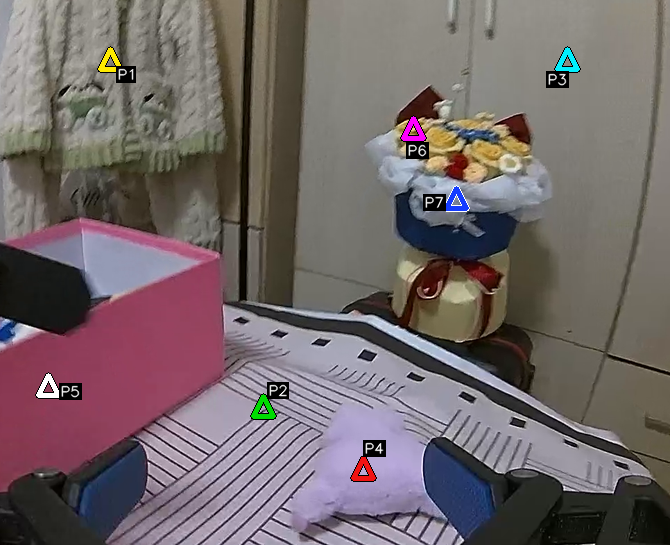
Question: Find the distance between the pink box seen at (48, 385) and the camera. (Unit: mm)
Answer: 271 millimeters

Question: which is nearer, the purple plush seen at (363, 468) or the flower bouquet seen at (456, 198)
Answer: The purple plush

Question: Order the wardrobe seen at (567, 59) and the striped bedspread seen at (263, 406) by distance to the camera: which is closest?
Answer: The striped bedspread

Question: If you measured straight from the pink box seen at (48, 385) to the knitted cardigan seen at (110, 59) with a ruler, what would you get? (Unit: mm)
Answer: 951 millimeters

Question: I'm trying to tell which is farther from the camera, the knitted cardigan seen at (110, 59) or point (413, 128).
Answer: The knitted cardigan seen at (110, 59)

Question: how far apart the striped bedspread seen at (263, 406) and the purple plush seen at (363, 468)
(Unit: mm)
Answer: 136 millimeters

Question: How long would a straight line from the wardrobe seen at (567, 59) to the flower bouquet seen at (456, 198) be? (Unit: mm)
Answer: 394 millimeters

